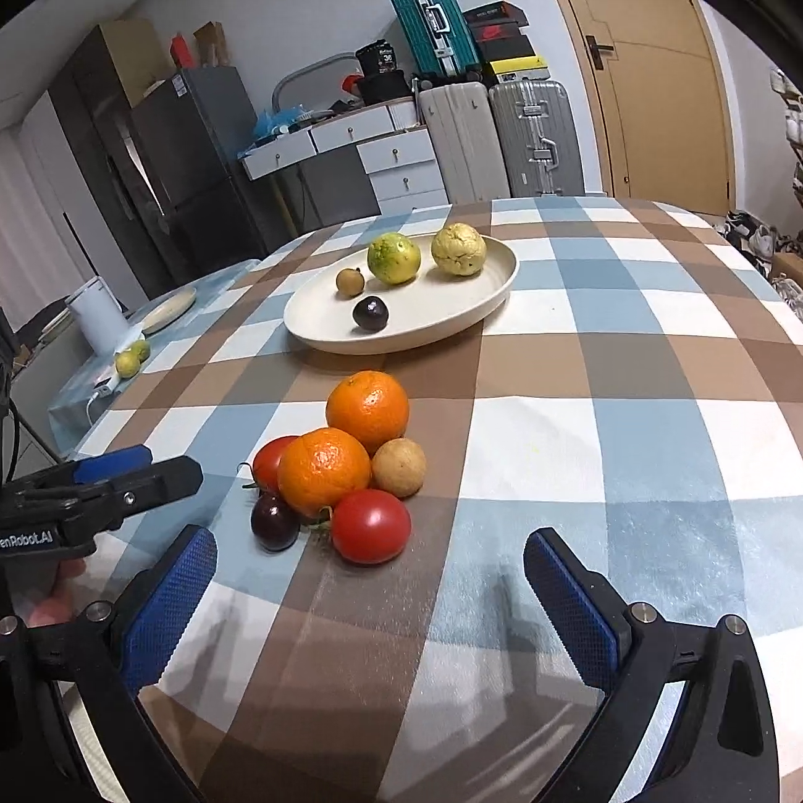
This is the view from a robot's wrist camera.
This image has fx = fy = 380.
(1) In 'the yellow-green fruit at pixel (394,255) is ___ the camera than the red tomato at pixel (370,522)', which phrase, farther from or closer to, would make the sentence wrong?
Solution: closer to
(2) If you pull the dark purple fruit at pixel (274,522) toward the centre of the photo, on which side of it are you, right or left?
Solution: right
